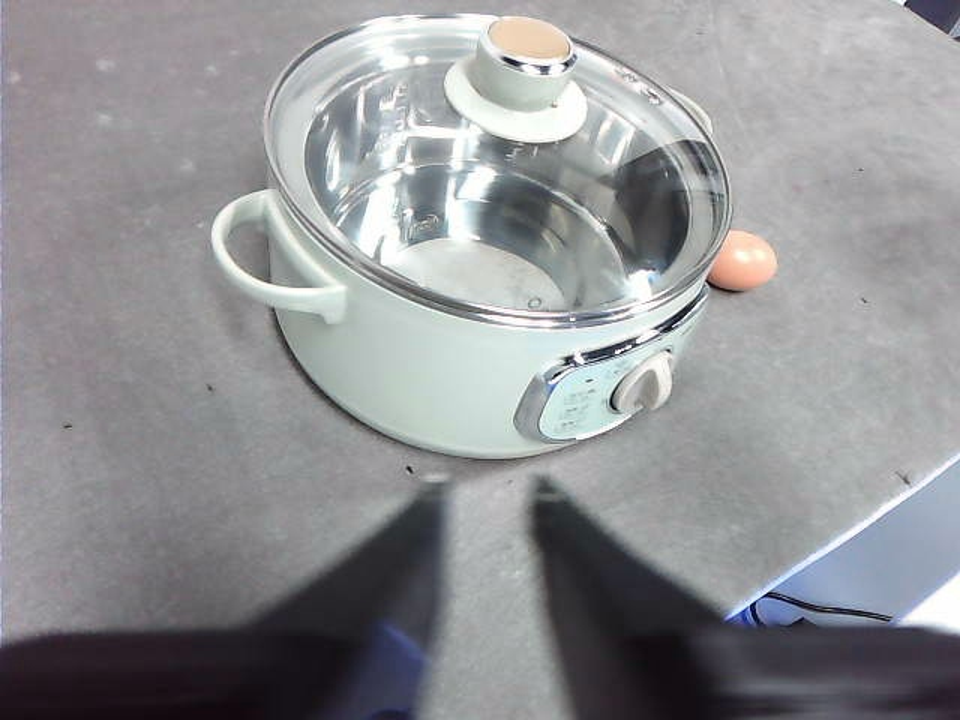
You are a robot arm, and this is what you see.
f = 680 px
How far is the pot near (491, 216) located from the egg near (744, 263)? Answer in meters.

0.190 m

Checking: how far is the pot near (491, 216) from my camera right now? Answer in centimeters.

46.7 cm

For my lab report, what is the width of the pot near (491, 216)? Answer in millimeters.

225 mm

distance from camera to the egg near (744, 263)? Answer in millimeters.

499 mm

